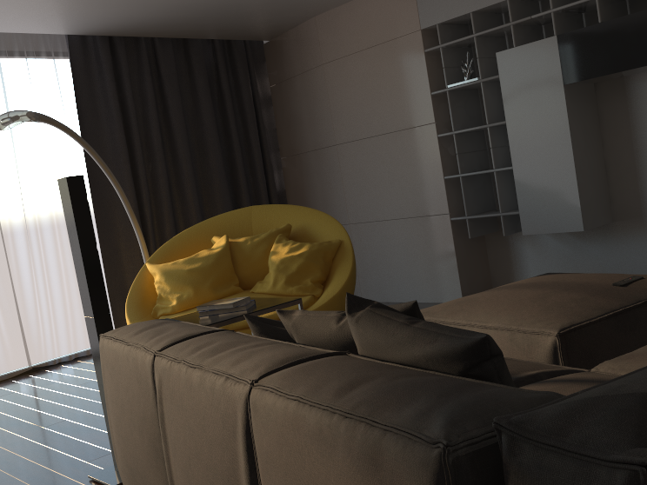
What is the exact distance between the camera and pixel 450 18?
5.46 meters

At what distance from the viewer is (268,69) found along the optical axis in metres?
7.44

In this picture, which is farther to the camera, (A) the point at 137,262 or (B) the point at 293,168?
(B) the point at 293,168

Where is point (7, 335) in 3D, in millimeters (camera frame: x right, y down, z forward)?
(-2391, 702, 5965)

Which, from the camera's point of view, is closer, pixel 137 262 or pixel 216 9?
pixel 216 9

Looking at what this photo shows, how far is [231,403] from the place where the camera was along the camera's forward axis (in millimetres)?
1809

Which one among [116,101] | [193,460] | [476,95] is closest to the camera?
[193,460]

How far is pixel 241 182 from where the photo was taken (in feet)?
23.5

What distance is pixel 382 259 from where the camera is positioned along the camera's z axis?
6.45m

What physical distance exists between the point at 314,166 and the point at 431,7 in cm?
198

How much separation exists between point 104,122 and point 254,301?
3199 millimetres

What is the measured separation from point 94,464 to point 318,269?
1859 mm

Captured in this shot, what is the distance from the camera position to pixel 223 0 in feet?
18.3

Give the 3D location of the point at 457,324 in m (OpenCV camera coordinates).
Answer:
(0.59, 0.36, 3.35)

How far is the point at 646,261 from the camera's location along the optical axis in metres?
5.04

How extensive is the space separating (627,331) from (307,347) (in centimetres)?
159

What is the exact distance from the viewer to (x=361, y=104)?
20.7 feet

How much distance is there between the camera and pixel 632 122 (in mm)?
4941

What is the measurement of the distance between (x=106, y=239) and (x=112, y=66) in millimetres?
1399

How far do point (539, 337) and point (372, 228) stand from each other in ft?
11.8

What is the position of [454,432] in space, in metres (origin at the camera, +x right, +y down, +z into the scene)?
(0.20, 0.29, 1.15)

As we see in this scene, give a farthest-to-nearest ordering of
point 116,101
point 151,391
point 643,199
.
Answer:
1. point 116,101
2. point 643,199
3. point 151,391

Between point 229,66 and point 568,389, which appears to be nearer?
point 568,389
